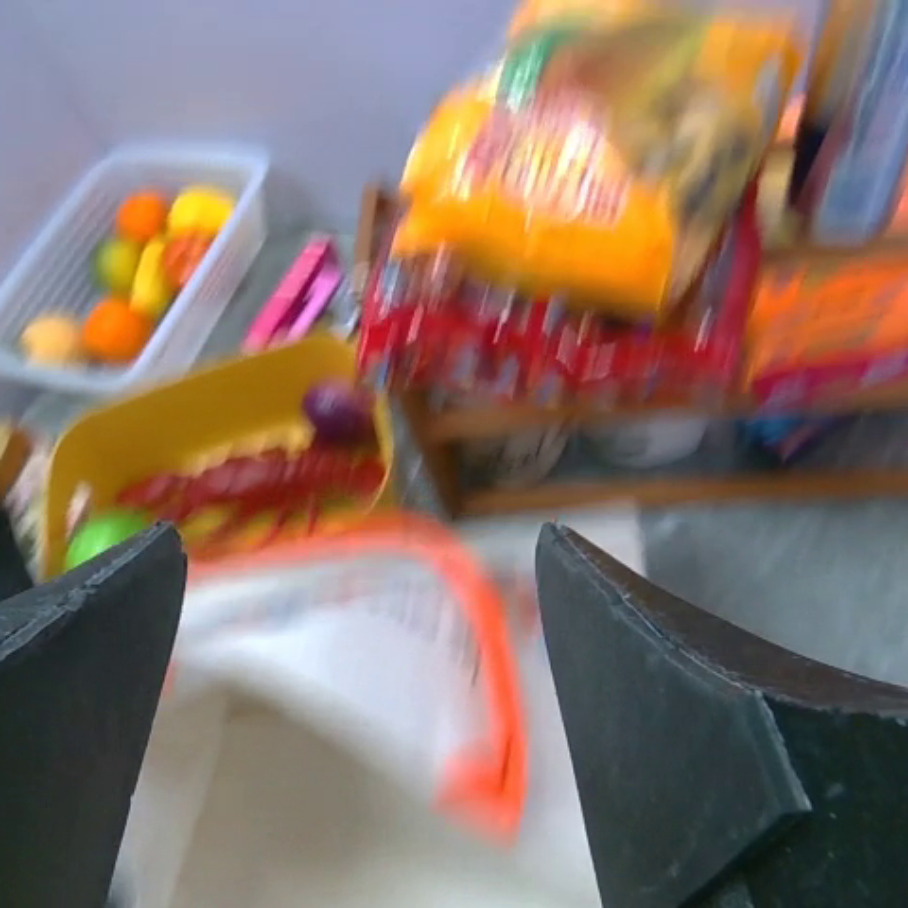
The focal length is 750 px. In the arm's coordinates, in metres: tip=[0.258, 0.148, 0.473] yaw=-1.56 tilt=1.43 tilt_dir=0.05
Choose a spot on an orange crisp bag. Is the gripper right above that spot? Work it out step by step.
Orange crisp bag: pixel (581, 174)
Going straight down, the gripper lands at: (508, 744)
Error right in the picture ≈ 0.064 m
Error up in the picture ≈ 0.193 m
Picture right, in the arm's axes = (cos(yaw), sin(yaw)) = (cos(-1.56), sin(-1.56)) = (0.011, -1.000)
Picture up, in the arm's axes = (-sin(yaw), cos(yaw)) = (1.000, 0.011)
Move = error right × picture right + error up × picture up = 0.064 × (0.011, -1.000) + 0.193 × (1.000, 0.011) = (0.194, -0.062) m
Target = tip + move = (0.258, 0.148) + (0.194, -0.062) = (0.452, 0.086) m
Length of the move = √(0.194² + (-0.062)²) = 0.204 m
Lined up (within 0.02 m)? 0.204 ≥ 0.02, so no
